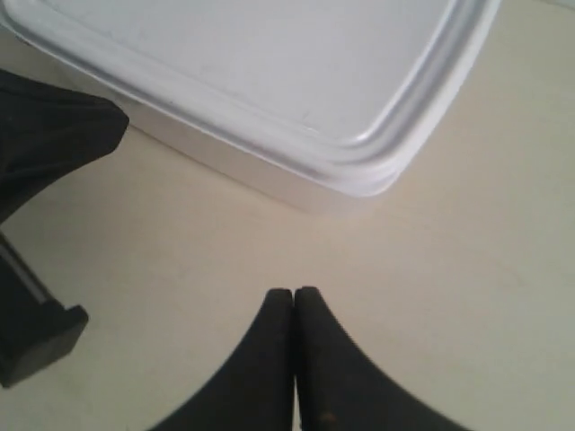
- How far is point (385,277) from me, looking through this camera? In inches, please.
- approx. 8.2in
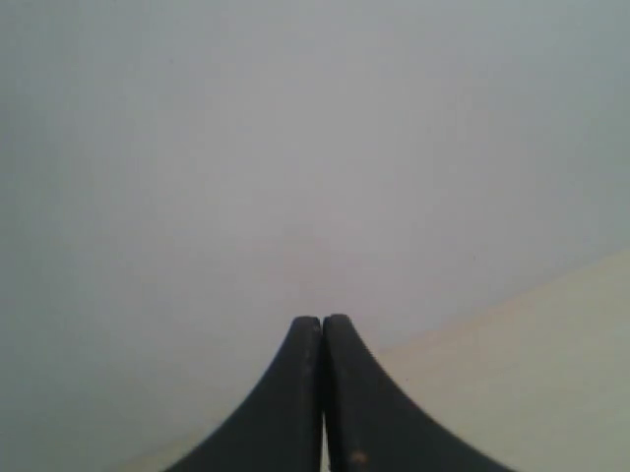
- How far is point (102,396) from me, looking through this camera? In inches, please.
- approx. 24.2in
